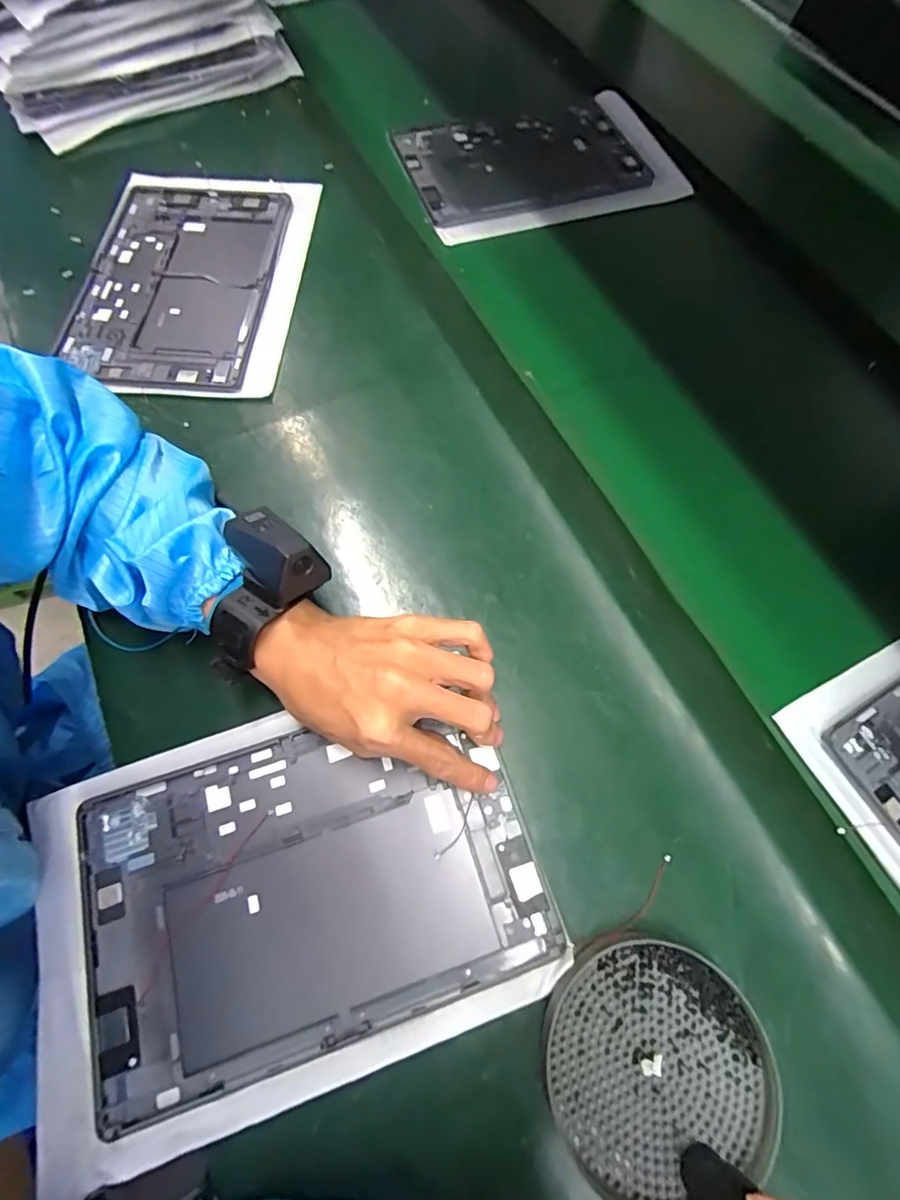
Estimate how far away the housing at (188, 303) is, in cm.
47.1
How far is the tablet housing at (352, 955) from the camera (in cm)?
29.5
